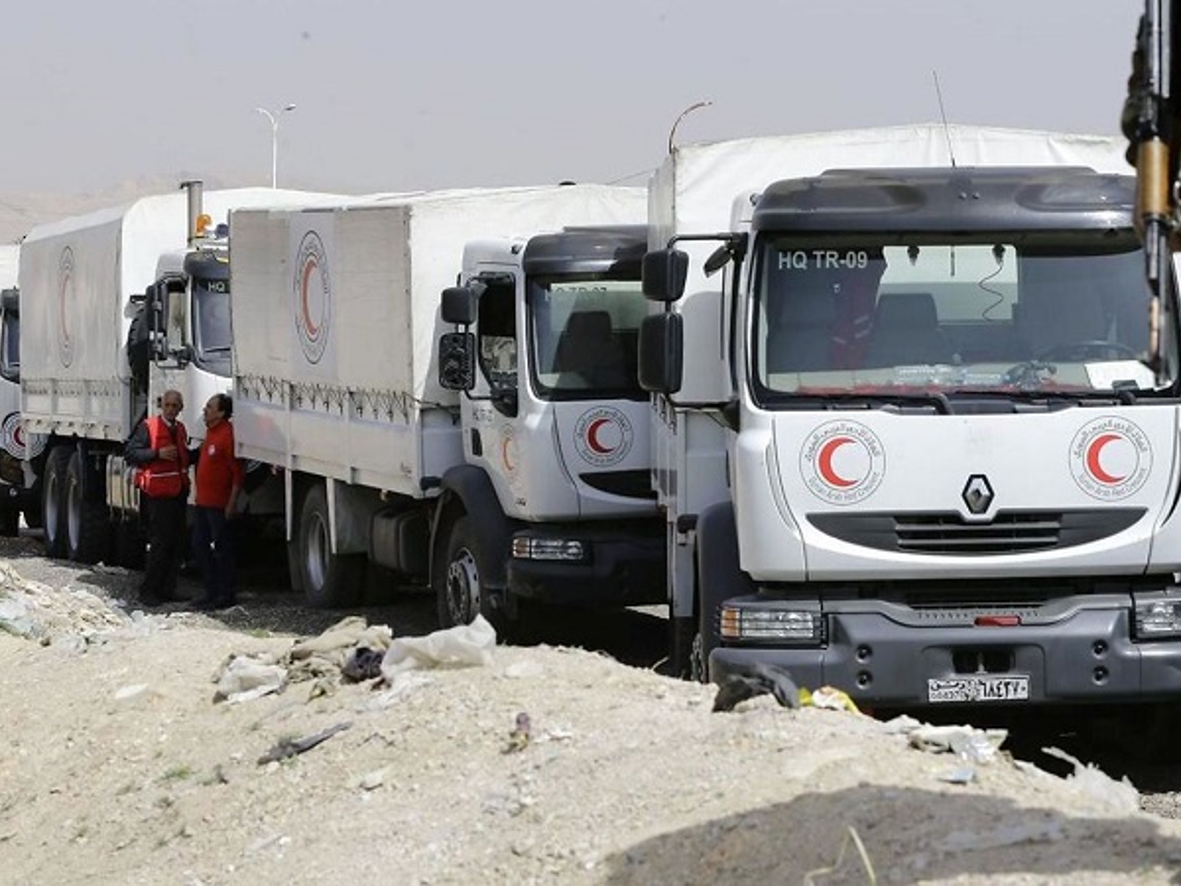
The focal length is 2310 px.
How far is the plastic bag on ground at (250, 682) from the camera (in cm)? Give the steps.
Endpoints: (216, 679), (285, 683)
Physical size ~ 28.5 cm
Apparent size = sqrt((285 - 216)**2 + (683 - 679)**2) = 69 px
Distance = focal length * physical size / apparent size = 2310 * 28.5 / 69 = 954.1 cm
